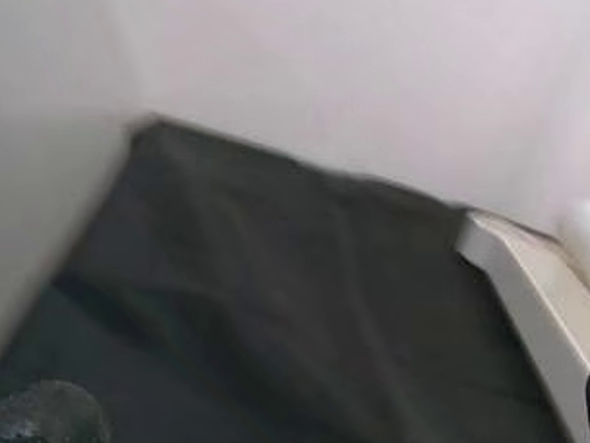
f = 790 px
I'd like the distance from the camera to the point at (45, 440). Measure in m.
0.081 m

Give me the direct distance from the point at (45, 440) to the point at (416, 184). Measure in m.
0.788 m

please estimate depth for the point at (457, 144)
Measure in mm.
837 mm

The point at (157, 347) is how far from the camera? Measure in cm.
41.4 cm

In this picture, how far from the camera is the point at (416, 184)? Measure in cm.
85.1 cm

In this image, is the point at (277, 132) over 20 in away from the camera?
yep

